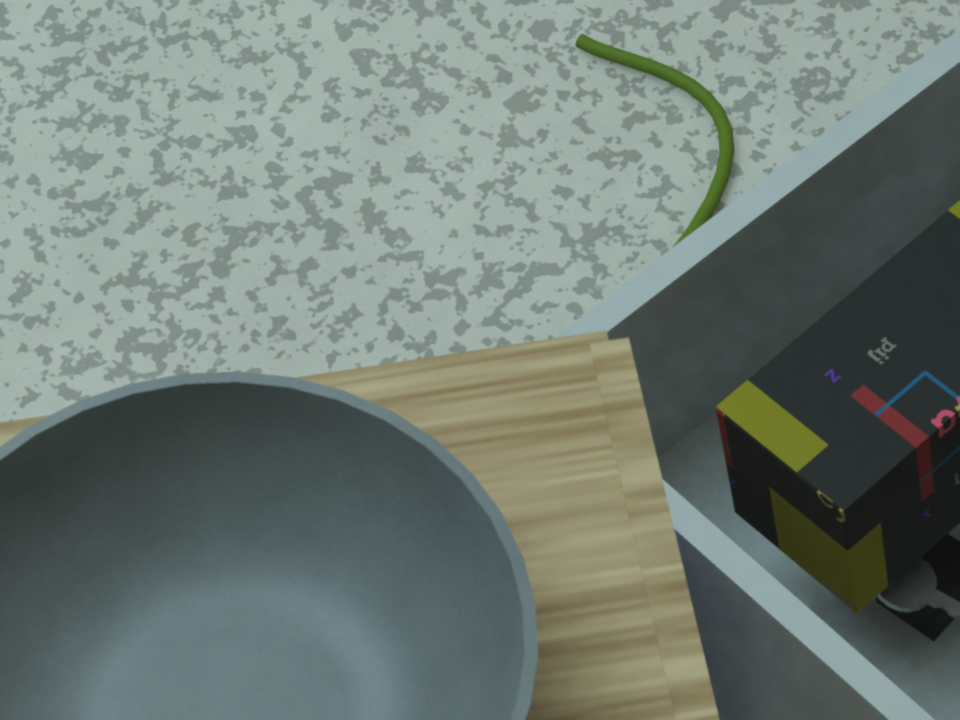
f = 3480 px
Measured from the camera, the spot at (418, 318) is 1.46 m away.
Measured in 3D, the distance from the key near (918, 591) to the spot at (412, 470) is 0.57 m.
The 3D distance between the spot at (418, 318) and the spot at (692, 345) comes to 0.14 m.
Between the key near (918, 591) and the spot at (412, 470), the one lying at greater depth is the key near (918, 591).
